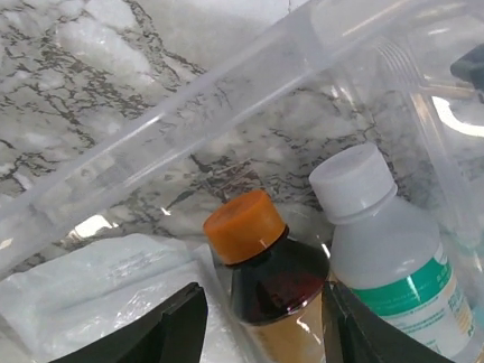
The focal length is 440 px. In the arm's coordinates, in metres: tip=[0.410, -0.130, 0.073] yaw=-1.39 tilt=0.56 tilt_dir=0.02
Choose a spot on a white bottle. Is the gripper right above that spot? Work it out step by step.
White bottle: pixel (388, 256)
Where the gripper would land: (259, 271)
Gap right in the picture: about 0.047 m
Gap up in the picture: about 0.007 m
Picture right, in the arm's axes = (cos(yaw), sin(yaw)) = (cos(-1.39), sin(-1.39)) = (0.180, -0.984)
Picture up, in the arm's axes = (-sin(yaw), cos(yaw)) = (0.984, 0.180)
Move = gap right * picture right + gap up * picture up = 0.047 * (0.180, -0.984) + 0.007 * (0.984, 0.180) = (0.015, -0.045) m
New position = tip + move = (0.410, -0.130) + (0.015, -0.045) = (0.425, -0.175) m
Distance to move = sqrt(0.015^2 + (-0.045)^2) = 0.047 m
Lined up (within 0.02 m)? 0.047 >= 0.02, so no
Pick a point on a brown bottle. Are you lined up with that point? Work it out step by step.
Brown bottle: pixel (278, 272)
Where the gripper would land: (259, 271)
Gap right in the picture: about 0.007 m
Gap up in the picture: about 0.000 m
Picture right, in the arm's axes = (cos(yaw), sin(yaw)) = (cos(-1.39), sin(-1.39)) = (0.180, -0.984)
Picture up, in the arm's axes = (-sin(yaw), cos(yaw)) = (0.984, 0.180)
Move = gap right * picture right + gap up * picture up = 0.007 * (0.180, -0.984) + 0.000 * (0.984, 0.180) = (0.001, -0.007) m
New position = tip + move = (0.410, -0.130) + (0.001, -0.007) = (0.411, -0.137) m
Distance to move = sqrt(0.001^2 + (-0.007)^2) = 0.007 m
Lined up (within 0.02 m)? 0.007 < 0.02, so yes
